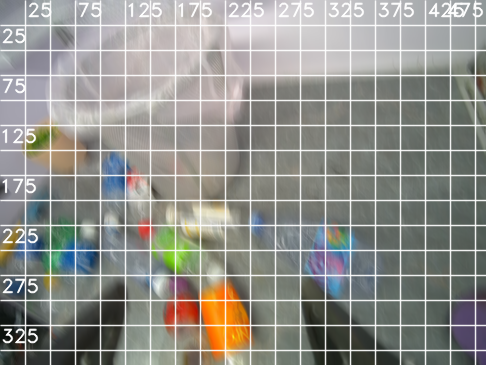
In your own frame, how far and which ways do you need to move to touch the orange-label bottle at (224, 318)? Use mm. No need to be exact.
Right by 17 mm, down by 219 mm, forward by 116 mm
